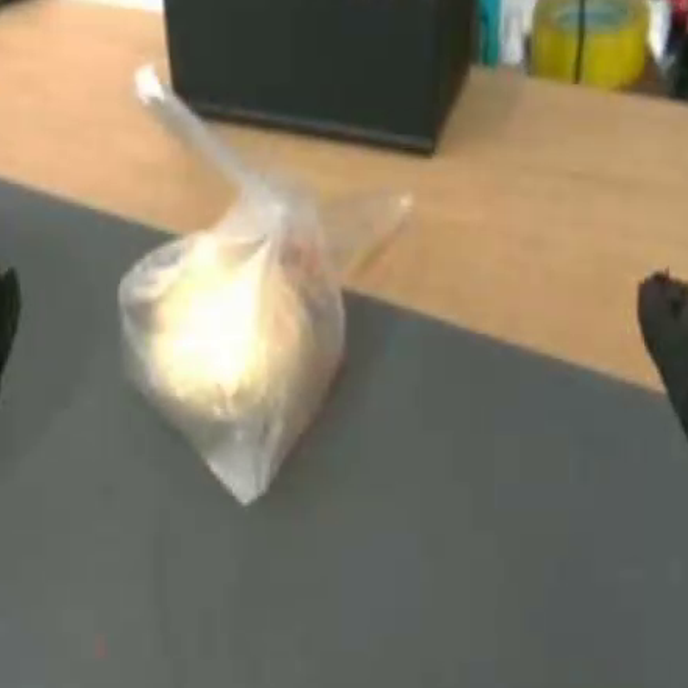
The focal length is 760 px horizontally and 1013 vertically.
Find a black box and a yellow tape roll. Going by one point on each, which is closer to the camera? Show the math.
Black box: pixel (319, 17), depth ≈ 50.3 cm
Yellow tape roll: pixel (615, 44), depth ≈ 82.9 cm
Compare the depths: 50.3 < 82.9
Closer to the camera: black box
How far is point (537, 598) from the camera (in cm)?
28.5
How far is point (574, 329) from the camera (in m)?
0.387
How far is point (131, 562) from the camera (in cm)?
30.6
